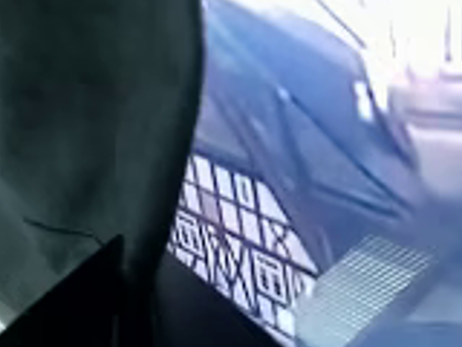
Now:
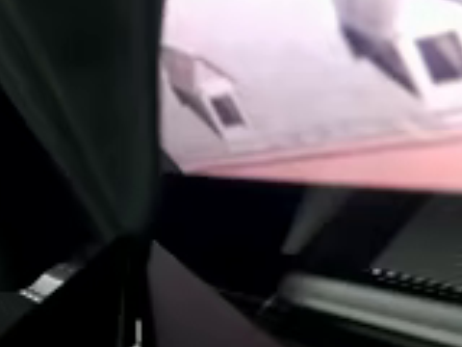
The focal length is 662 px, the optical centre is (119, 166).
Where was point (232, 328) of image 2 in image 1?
on the gripper
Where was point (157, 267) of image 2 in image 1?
on the gripper
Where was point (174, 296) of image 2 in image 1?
on the gripper
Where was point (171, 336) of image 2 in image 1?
on the gripper
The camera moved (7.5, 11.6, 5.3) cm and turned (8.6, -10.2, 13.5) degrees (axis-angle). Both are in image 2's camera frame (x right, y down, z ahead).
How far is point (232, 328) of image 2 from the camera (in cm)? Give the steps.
Same point in image 1: it moves with the camera, so can't triangulate
Estimated depth ≈ 11.3 cm
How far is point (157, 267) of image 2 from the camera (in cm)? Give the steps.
Same point in image 1: it moves with the camera, so can't triangulate
Estimated depth ≈ 14.3 cm
